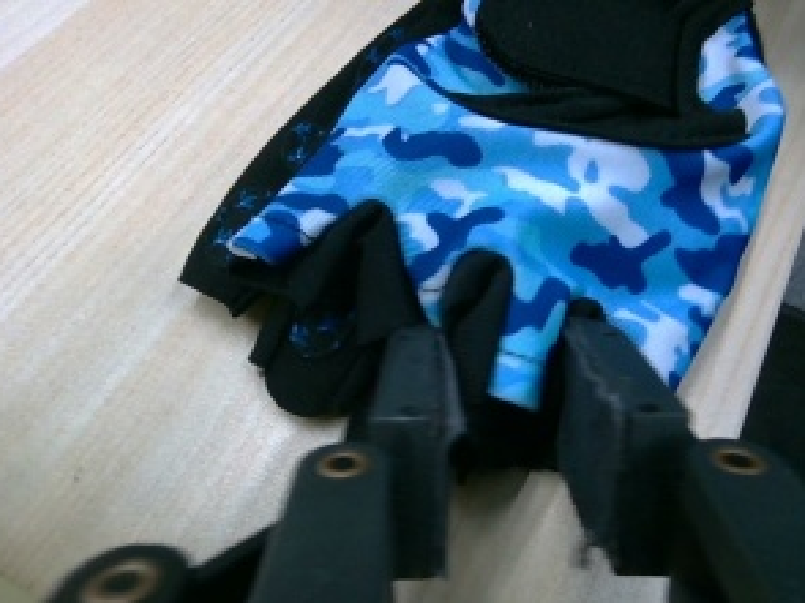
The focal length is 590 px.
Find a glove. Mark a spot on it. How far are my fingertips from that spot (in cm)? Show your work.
Where the fingertips would meet: at (506, 367), depth ~ 11.4 cm
Glove: at (517, 170), depth ~ 11.5 cm
Ahead = object depth - fingertip depth = 11.5 - 11.4 = 0.1 cm
Right of the fingertips ~ 0.2 cm
Down from the fingertips ~ -3.8 cm
Distance = sqrt(ahead**2 + right**2 + down**2) = sqrt(0.1**2 + 0.2**2 + (-3.8)**2) = 3.8 cm
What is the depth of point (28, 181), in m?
0.133
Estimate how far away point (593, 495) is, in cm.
7.8
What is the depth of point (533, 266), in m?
0.105
